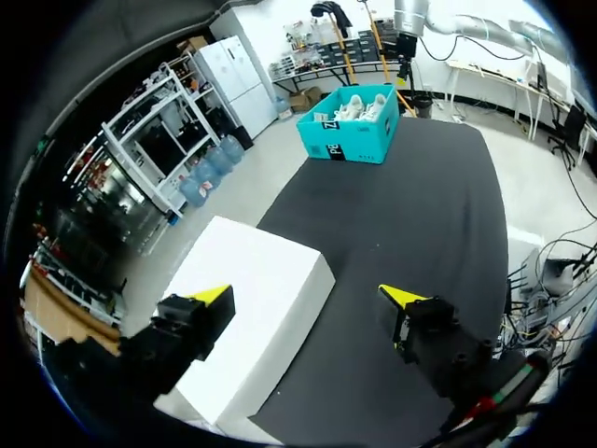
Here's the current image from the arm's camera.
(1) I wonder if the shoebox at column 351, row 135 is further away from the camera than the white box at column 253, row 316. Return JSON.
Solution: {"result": true}
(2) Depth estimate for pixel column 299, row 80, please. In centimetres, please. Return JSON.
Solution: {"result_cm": 317.8}
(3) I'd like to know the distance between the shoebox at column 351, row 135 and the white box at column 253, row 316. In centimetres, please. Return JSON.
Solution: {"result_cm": 54.7}
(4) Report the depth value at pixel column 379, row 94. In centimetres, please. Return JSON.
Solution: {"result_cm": 66.7}
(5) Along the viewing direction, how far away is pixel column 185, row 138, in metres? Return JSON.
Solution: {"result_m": 2.218}
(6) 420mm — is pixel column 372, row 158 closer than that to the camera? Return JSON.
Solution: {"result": false}
